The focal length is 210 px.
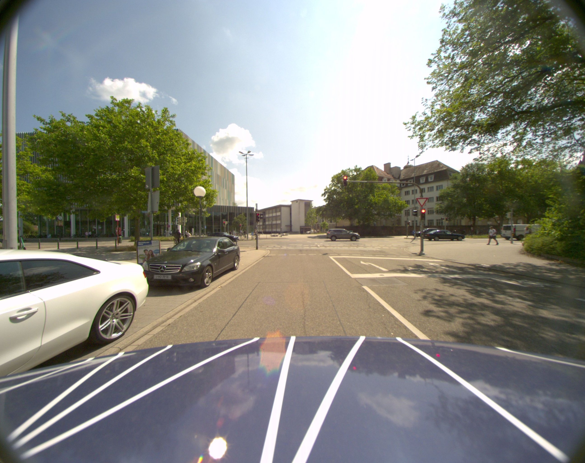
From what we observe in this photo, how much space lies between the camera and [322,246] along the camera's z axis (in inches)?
793

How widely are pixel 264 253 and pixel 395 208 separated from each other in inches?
1455

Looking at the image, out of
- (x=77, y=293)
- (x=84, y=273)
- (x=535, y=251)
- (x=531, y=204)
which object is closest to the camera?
(x=77, y=293)

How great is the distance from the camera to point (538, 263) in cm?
909

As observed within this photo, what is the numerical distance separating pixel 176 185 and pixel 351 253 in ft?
46.4

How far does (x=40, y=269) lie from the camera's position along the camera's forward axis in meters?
2.43

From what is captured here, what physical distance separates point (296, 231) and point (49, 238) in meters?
66.6

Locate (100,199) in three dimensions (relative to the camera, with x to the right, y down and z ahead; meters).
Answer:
(-13.21, -2.38, 14.08)

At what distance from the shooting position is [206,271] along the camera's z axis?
5919 mm

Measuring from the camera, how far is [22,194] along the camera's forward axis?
18781mm

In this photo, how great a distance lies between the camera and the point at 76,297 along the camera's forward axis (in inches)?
101

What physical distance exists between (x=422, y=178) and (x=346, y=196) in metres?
28.8

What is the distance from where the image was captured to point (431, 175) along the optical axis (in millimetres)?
60297

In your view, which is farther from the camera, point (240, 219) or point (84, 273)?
point (240, 219)

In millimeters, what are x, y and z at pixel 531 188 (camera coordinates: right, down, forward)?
(51851, -9789, 44796)

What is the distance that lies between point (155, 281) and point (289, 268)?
5390 millimetres

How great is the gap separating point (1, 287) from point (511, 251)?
1998 cm

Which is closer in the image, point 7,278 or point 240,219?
point 7,278

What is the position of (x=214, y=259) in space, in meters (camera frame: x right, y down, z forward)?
(-2.54, 0.82, 6.61)

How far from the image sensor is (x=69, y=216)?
582 inches

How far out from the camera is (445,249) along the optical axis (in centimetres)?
1589

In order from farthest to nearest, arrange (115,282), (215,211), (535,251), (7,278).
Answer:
(215,211), (535,251), (115,282), (7,278)

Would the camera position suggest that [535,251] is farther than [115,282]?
Yes
